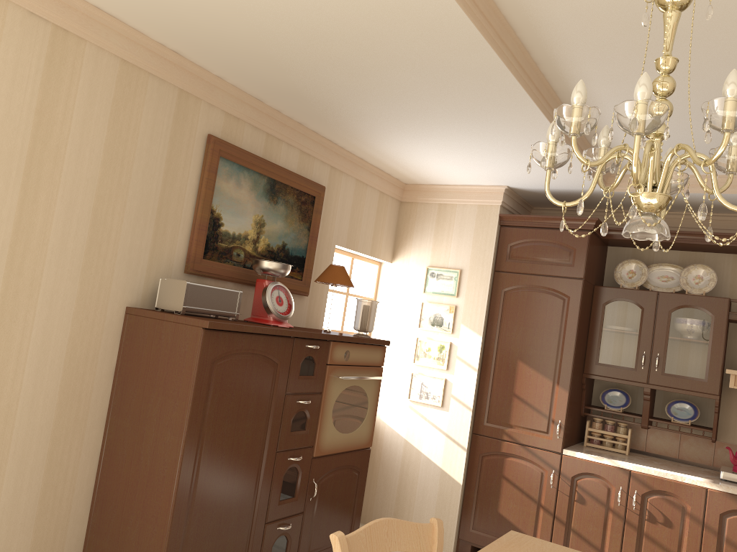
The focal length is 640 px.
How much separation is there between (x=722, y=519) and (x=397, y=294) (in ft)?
7.97

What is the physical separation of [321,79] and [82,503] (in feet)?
6.96

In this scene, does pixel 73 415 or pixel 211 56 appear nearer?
pixel 73 415

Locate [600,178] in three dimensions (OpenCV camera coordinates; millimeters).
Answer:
(585, -246, 1608)

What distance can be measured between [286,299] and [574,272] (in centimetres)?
196

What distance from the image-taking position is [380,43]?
2.45 meters

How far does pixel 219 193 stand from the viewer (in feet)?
10.5

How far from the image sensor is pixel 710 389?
3898 millimetres

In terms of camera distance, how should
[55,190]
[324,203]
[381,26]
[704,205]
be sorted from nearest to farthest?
[704,205], [381,26], [55,190], [324,203]

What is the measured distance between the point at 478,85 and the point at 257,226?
1403 millimetres

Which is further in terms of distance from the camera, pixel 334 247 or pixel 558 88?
pixel 334 247

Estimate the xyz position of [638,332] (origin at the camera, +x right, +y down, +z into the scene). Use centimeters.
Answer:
(176, 37, 416)

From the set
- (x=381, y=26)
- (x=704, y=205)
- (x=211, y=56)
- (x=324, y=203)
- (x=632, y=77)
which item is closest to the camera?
(x=704, y=205)

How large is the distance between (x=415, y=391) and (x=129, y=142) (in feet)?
8.67

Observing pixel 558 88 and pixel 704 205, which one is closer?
pixel 704 205

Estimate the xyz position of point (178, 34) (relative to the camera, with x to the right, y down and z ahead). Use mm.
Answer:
(-787, -1003, 2650)

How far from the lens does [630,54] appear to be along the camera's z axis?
8.03 ft

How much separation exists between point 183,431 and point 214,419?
0.16 metres

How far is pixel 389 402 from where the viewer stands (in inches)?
182

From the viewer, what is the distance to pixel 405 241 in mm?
4743

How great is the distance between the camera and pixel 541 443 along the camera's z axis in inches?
160

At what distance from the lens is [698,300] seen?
400 centimetres

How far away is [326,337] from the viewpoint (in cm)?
324
